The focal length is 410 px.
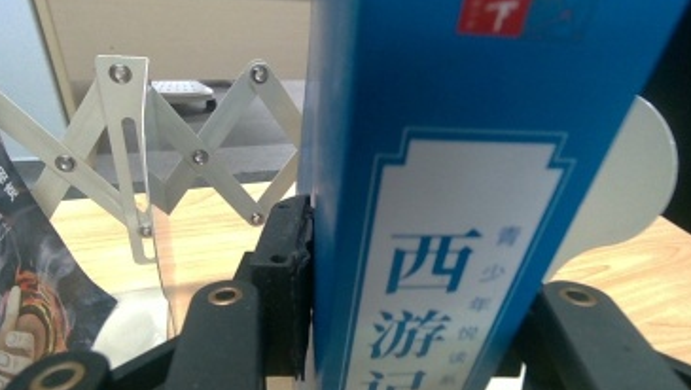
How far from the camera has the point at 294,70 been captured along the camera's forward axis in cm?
145.6

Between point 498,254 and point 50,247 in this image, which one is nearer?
point 498,254

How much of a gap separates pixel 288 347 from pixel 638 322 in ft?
1.100

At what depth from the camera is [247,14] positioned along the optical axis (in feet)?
4.218

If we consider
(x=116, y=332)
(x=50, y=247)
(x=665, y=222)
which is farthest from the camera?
(x=665, y=222)

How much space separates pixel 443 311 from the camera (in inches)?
2.56

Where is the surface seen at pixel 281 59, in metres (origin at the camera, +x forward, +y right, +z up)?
(1.414, -0.222, 0.463)

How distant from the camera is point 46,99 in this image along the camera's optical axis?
3.996 feet

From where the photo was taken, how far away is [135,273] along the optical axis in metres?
0.283

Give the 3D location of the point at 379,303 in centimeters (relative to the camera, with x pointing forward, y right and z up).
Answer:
(6.3, 0.5, -1.7)

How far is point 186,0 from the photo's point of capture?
120.7 cm

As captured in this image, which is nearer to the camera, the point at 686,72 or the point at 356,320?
the point at 356,320

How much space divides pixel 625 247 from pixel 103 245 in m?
0.455

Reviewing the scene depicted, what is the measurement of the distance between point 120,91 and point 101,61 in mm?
16

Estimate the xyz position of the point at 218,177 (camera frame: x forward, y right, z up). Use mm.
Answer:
(255, -80, 11)

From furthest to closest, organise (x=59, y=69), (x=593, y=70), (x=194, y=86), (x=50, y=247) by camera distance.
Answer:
(x=194, y=86)
(x=59, y=69)
(x=50, y=247)
(x=593, y=70)

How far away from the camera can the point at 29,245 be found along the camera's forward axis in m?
0.194

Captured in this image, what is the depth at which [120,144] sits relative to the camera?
218 mm

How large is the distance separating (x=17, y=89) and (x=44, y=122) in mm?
113

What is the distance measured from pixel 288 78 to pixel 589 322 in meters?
1.486

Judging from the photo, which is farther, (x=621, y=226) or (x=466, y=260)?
(x=621, y=226)

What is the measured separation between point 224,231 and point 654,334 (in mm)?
335

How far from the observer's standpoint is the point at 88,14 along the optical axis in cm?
114.1
